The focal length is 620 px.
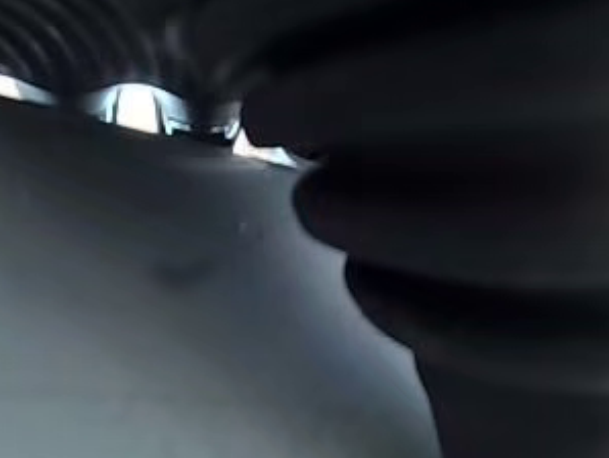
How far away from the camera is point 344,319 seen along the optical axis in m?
0.09

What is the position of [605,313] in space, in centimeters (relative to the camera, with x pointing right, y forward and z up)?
(2.9, 6.2, -0.8)

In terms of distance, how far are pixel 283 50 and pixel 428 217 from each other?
0.02 m

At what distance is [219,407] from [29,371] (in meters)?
0.02

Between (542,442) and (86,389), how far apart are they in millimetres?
53

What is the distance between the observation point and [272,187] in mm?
95

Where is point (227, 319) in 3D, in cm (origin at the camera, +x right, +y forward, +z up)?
(-1.1, 8.4, -1.2)

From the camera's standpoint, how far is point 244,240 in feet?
0.30

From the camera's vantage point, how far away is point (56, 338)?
0.238 ft

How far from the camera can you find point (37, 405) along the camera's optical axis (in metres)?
0.07

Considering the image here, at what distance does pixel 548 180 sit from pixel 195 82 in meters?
0.04

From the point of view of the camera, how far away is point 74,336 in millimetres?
74

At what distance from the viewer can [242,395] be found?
8.0cm

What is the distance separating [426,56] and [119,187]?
0.04 metres

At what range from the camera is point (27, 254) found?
0.07 m

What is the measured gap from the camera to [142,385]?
7.4cm

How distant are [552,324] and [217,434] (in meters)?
0.04

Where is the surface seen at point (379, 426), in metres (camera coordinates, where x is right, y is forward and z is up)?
(0.011, 0.087, -0.028)

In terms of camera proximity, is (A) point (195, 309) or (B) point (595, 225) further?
(A) point (195, 309)
